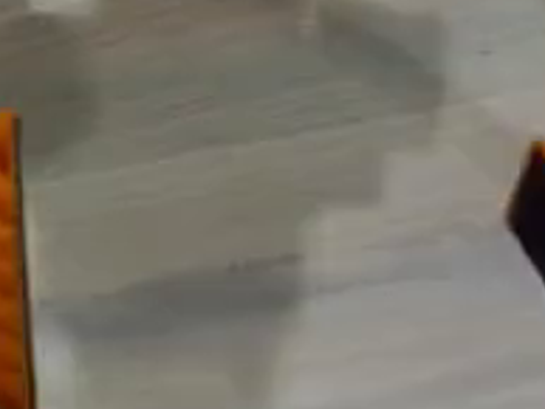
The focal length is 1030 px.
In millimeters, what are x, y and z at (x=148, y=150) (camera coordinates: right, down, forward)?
(-46, -20, 386)

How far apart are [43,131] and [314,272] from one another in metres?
0.118

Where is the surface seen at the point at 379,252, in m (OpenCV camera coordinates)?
(0.039, 0.018, 0.414)

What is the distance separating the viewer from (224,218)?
39.9cm

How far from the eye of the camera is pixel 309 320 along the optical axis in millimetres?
417

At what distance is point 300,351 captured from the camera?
0.419 metres

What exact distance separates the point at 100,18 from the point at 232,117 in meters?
0.062

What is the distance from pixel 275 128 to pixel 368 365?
0.103 m

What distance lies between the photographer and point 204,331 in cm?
40.9

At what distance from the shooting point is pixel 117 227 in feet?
1.283

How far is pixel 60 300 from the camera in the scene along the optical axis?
0.391 metres

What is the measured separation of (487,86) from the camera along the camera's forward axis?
0.402 m

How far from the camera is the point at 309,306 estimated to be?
415 mm

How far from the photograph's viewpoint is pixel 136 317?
1.316ft

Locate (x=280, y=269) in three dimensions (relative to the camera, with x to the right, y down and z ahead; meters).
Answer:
(0.002, 0.025, 0.409)

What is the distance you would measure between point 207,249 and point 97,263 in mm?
43
